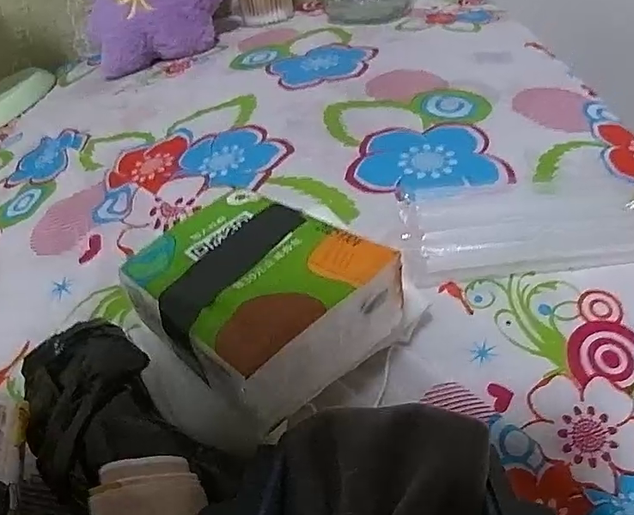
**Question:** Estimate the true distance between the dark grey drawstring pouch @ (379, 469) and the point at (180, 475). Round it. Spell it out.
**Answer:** Four centimetres

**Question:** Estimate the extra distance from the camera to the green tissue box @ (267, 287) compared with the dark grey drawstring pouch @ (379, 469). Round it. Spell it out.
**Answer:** Four centimetres

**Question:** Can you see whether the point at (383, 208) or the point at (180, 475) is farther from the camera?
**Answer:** The point at (383, 208)

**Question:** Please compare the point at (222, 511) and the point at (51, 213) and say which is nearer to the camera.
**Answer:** The point at (222, 511)

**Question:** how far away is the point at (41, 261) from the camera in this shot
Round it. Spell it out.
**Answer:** Twenty-six centimetres

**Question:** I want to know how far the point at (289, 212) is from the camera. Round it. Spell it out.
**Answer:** Sixteen centimetres

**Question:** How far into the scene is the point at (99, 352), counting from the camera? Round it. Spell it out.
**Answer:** Fourteen centimetres

